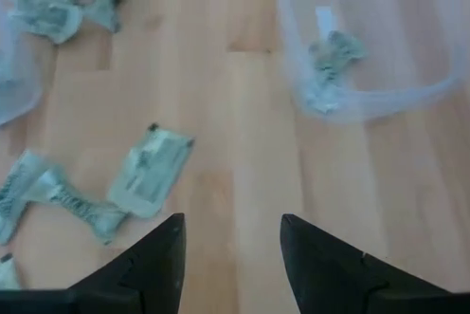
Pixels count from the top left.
- What lateral correction lines the TCP up with the tub near (393, 77)? No need to be exact.
- right: 0.12 meters
- camera image wise should i go up or down to be aiming at the tub near (393, 77)
- up
- In the approach direction, what's the distance between the fingertips and the tub near (393, 77)? No need to be exact.
- 0.13 meters
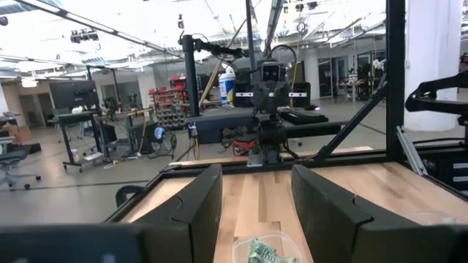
- What lateral correction lines the TCP up with the cup near (265, 250)? No need to be exact.
- right: 0.03 meters
- camera image wise should i go up or down to be aiming at the cup near (265, 250)
- down
- In the approach direction, what's the distance between the fingertips and the cup near (265, 250)? No need to be exact.
- 0.14 meters
